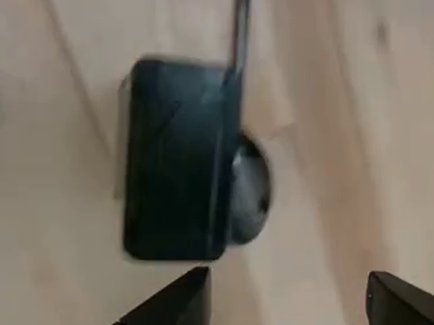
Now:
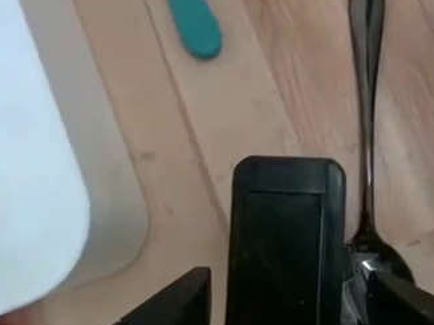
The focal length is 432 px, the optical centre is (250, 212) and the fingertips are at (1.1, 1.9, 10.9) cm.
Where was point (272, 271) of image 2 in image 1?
[172, 180]
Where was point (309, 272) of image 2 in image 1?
[205, 181]
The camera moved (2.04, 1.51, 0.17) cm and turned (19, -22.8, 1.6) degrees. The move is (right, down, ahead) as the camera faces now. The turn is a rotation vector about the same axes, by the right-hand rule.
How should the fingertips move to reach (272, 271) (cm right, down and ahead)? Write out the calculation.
In image 1: (172, 180)
Lens distortion: small
Without the rotation = (172, 180) rotated by (-19, 22.8, -1.6) degrees = (349, 328)
Shift in x = 349 − 272 = 77 px
Pixels from centre = 349 − 250 = 99 px
Depth = (focal length × move right − pixels from centre × move ahead) / shift = (432 × 2.04 − 99 × 0.17) / 77 = (881.28 − 16.83) / 77 = 864.45 / 77 = 11.2 cm
Right of the camera = (x − centre x) × depth / focal length = (272 − 250) × 11.2 / 432 = 0.6 cm
Down from the camera = (y − centre y) × depth / focal length = (271 − 212) × 11.2 / 432 = 1.5 cm
From the fingertips = (right, down, depth) − fingertips = (0.6, 1.5, 11.2) − (1.1, 1.9, 10.9) = (-0.5, -0.4, 0.3) cm
Is that point where the fingertips would close? yes
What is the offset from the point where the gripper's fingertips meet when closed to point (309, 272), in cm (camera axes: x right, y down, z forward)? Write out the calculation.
In image 1: (205, 181)
Lens distortion: small
Without the rotation = (205, 181) rotated by (-19, 22.8, -1.6) degrees = (385, 329)
Shift in x = 385 − 309 = 76 px
Pixels from centre = 385 − 250 = 135 px
Depth = (focal length × move right − pixels from centre × move ahead) / shift = (432 × 2.04 − 135 × 0.17) / 76 = (881.28 − 22.95) / 76 = 858.33 / 76 = 11.3 cm
Right of the camera = (x − centre x) × depth / focal length = (309 − 250) × 11.3 / 432 = 1.5 cm
Down from the camera = (y − centre y) × depth / focal length = (272 − 212) × 11.3 / 432 = 1.6 cm
From the fingertips = (right, down, depth) − fingertips = (1.5, 1.6, 11.3) − (1.1, 1.9, 10.9) = (0.4, -0.3, 0.4) cm
Is that point where the fingertips would close? yes
